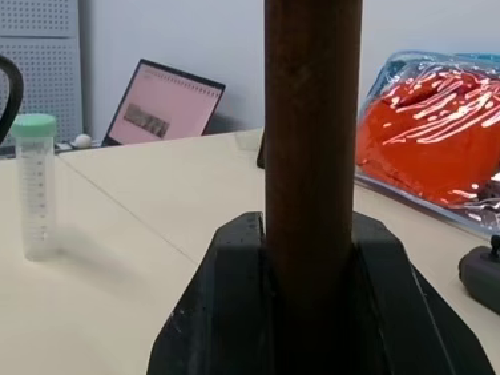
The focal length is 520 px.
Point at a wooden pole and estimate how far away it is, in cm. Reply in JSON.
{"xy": [317, 59], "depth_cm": 6.5}
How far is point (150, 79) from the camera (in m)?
1.24
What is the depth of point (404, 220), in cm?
59.6
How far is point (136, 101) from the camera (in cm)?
125.9
